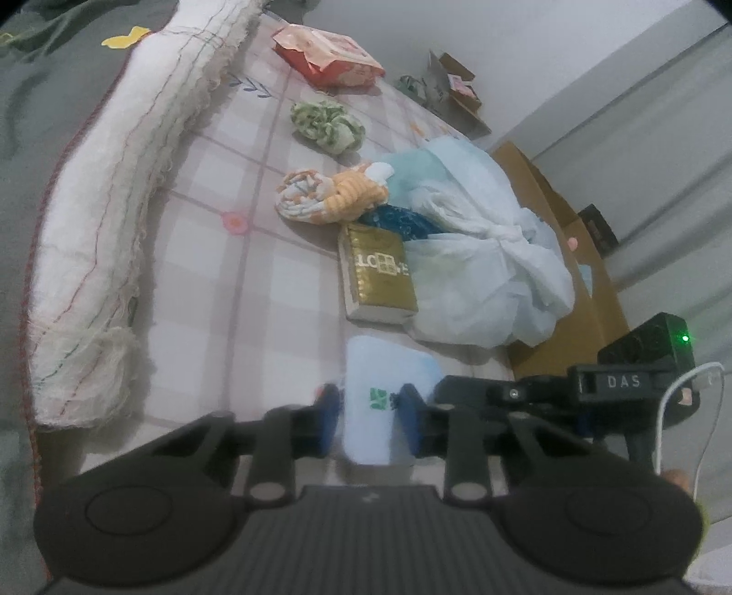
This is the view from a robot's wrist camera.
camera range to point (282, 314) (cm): 21.5
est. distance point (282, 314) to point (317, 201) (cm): 8.5
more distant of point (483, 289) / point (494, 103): point (494, 103)
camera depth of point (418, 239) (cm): 29.1
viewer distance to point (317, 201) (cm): 23.4
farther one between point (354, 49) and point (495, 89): point (495, 89)
